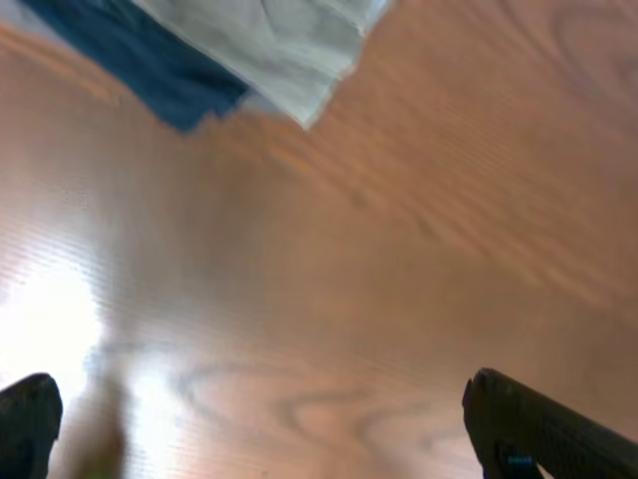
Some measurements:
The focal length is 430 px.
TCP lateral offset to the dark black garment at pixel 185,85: left by 5.9 centimetres
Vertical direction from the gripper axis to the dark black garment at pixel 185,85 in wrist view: up
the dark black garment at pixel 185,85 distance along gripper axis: 27.5 centimetres
